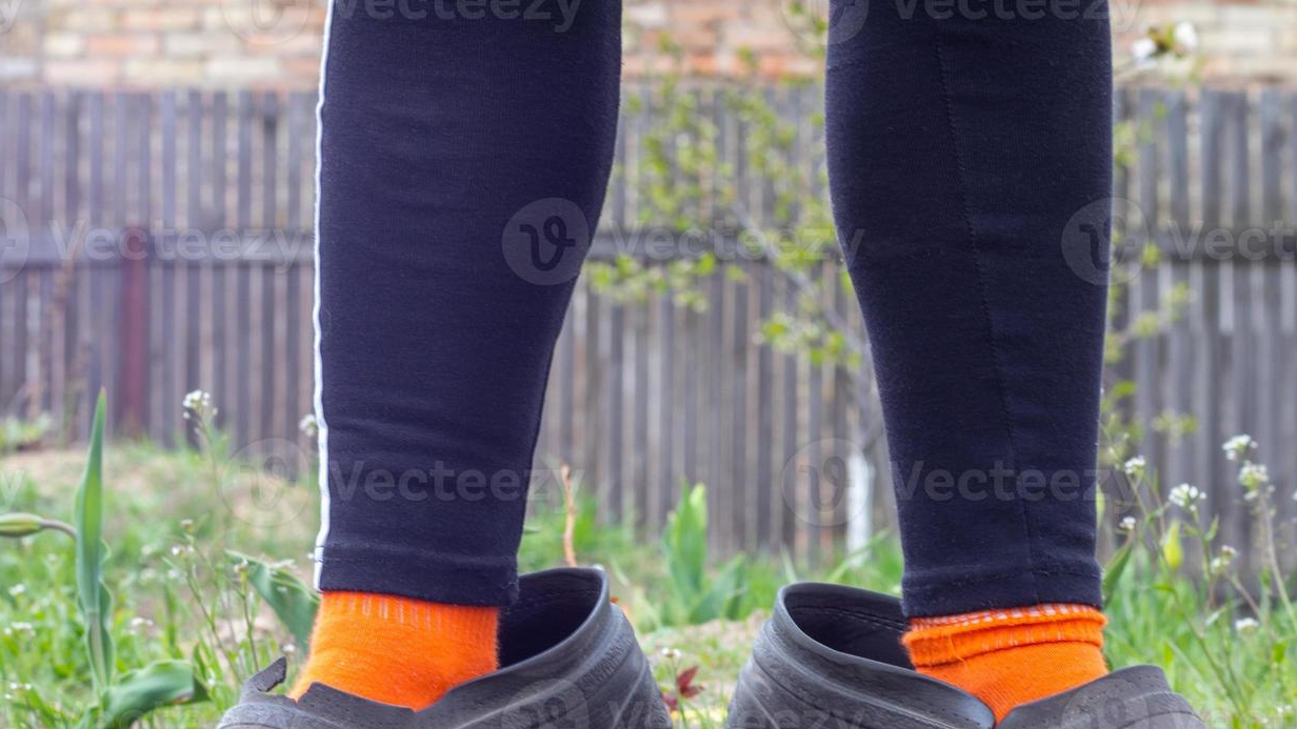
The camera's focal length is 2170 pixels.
The distance from the camera to point (337, 663) is 811mm.
The orange sock at (398, 647) appears at a camera distance of 812mm.
Relative to the camera, point (1069, 515) sits at a depth of 828mm.
As the crow flies, the orange sock at (398, 647) to point (337, 663) is 23mm.
